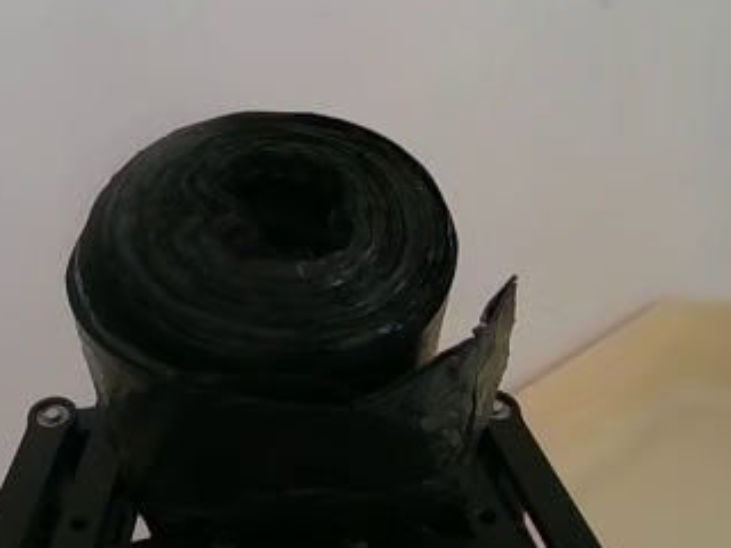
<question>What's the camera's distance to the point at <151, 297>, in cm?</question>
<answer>11.0 cm</answer>
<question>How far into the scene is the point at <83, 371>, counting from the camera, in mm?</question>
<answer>363 mm</answer>
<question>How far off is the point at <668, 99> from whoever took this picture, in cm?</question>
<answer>63.3 cm</answer>
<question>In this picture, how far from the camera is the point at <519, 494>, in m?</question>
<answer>0.147 m</answer>
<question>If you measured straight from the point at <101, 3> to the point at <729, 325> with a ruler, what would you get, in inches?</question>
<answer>22.5 in</answer>
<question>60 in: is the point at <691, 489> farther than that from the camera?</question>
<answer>no</answer>
